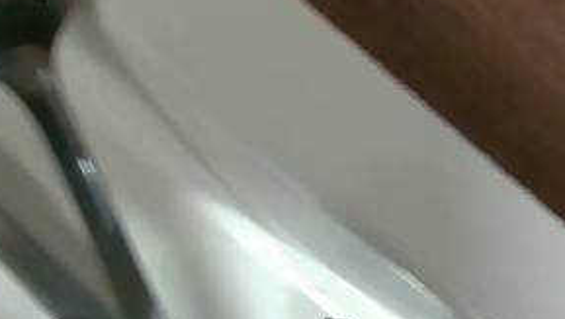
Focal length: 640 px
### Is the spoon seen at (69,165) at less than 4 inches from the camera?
nope

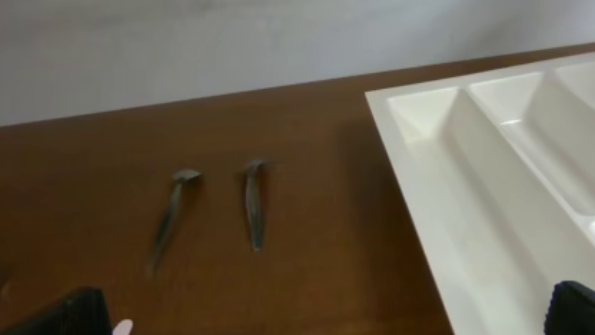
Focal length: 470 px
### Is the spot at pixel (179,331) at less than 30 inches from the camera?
yep

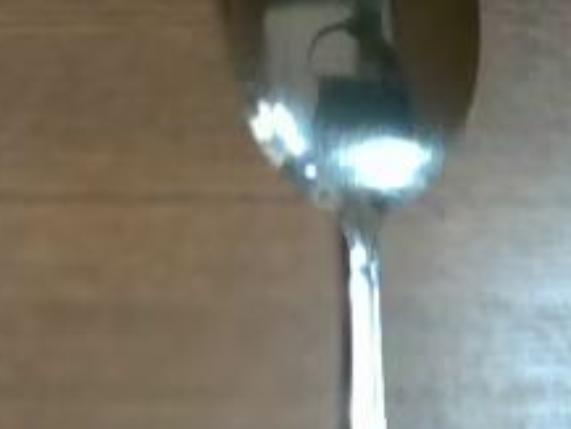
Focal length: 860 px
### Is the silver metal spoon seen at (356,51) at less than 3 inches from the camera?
nope

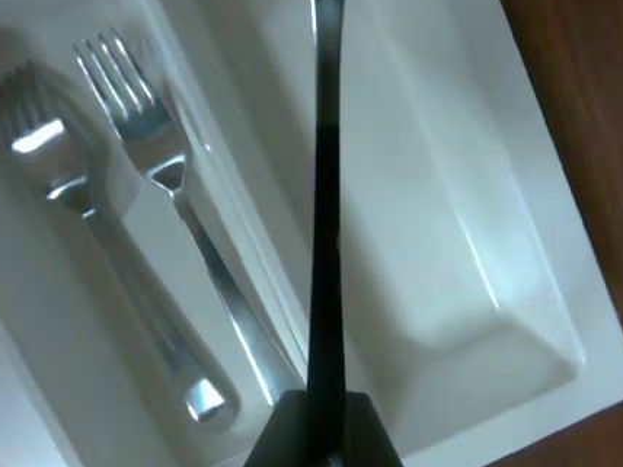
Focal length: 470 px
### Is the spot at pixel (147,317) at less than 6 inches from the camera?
nope

